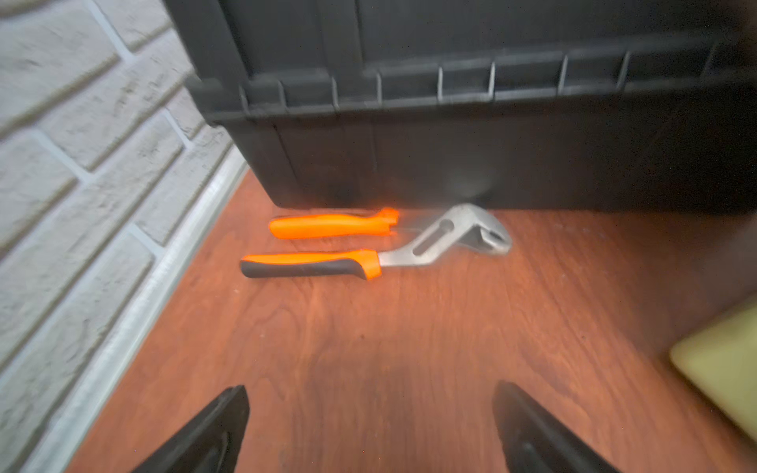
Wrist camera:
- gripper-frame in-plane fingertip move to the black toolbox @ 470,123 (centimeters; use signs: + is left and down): (-6.0, -7.4)
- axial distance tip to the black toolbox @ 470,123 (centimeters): 11.4
